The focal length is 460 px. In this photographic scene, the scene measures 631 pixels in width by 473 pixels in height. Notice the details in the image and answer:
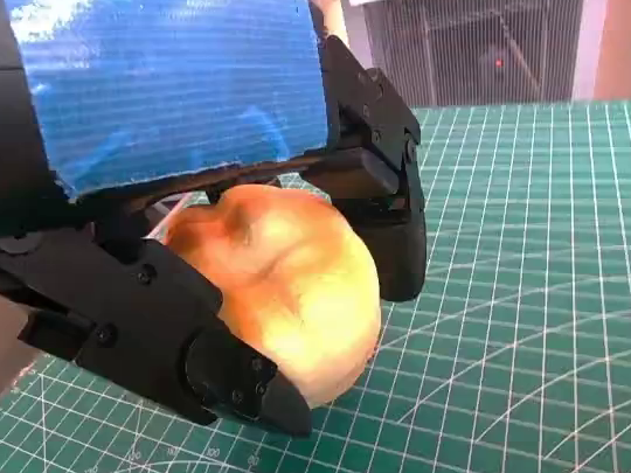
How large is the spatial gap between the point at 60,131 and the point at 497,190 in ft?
0.736

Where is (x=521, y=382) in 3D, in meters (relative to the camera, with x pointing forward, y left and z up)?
(0.156, -0.071, -0.050)

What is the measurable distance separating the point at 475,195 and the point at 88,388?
20.7 centimetres

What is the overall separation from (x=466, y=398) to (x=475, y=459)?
0.021m

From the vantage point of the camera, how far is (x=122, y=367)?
0.078m

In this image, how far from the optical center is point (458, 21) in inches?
45.45

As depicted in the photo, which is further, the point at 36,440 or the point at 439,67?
the point at 439,67

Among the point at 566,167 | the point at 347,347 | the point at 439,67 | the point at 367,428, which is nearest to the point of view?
the point at 347,347

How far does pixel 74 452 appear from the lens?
17.4 cm

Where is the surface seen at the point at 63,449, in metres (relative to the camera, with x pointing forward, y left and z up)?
(0.176, 0.098, -0.083)

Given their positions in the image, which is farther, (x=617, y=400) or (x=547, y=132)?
(x=547, y=132)

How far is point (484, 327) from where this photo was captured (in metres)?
0.177

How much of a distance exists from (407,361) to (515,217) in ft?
0.319

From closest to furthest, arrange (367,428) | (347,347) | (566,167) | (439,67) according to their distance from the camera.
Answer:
1. (347,347)
2. (367,428)
3. (566,167)
4. (439,67)

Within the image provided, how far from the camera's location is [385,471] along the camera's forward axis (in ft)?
0.470

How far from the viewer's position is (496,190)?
0.241 m

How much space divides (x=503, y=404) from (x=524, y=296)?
5.1 cm

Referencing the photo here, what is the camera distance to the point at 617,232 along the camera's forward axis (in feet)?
0.653

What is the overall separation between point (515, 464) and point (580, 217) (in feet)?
0.408

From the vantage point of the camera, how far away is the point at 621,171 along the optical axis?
230 mm

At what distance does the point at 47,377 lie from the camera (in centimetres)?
20.7

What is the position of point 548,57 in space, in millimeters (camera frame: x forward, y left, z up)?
(1101, -565, 433)

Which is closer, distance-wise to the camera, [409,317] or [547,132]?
[409,317]
